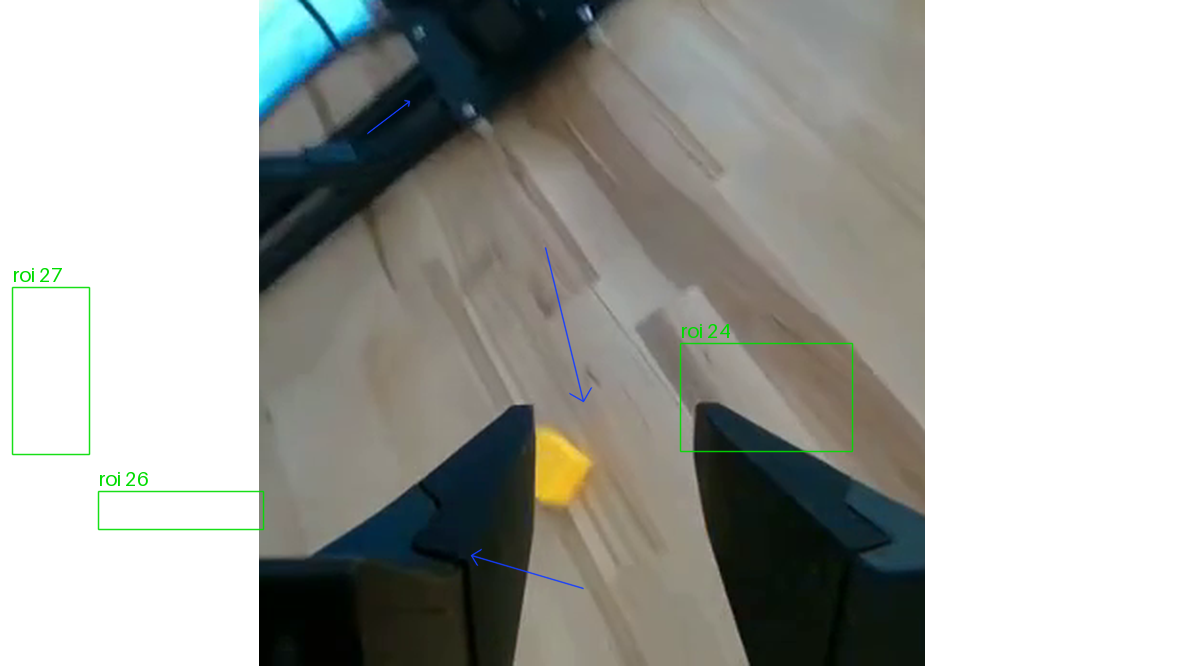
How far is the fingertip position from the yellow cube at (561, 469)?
around 24 cm

